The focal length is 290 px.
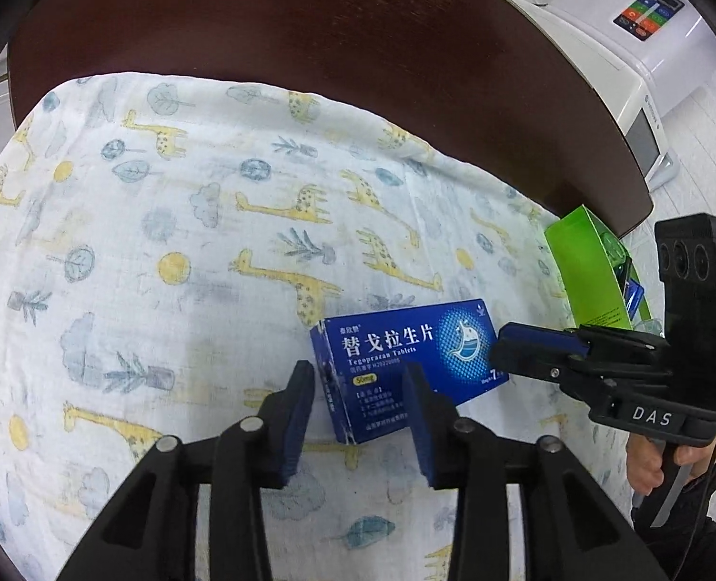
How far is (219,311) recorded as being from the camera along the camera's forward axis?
121 millimetres

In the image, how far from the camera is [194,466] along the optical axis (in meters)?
0.06

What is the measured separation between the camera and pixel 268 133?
17.5cm

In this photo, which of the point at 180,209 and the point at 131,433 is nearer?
the point at 131,433

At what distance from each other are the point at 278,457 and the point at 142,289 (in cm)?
9.9

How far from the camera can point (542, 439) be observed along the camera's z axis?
64 millimetres

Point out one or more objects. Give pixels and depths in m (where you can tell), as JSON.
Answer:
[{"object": "muslin cloth", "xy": [180, 232], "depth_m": 0.126}, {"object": "white appliance", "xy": [647, 56]}, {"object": "dark brown wooden table", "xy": [361, 42]}]

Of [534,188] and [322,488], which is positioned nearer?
[322,488]

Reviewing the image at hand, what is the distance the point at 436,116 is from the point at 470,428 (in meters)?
0.21

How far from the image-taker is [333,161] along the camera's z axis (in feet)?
0.63

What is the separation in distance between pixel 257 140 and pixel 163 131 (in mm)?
69

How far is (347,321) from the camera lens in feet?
0.41

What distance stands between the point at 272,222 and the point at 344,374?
90 mm

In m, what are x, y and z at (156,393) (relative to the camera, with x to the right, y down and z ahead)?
(-0.083, 0.042, 0.094)

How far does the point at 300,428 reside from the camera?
8.4 cm

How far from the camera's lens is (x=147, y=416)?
0.09 metres

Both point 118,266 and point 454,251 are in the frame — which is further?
point 454,251

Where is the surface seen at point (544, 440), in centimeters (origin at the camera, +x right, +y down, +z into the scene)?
(5.4, 4.4, 6.4)
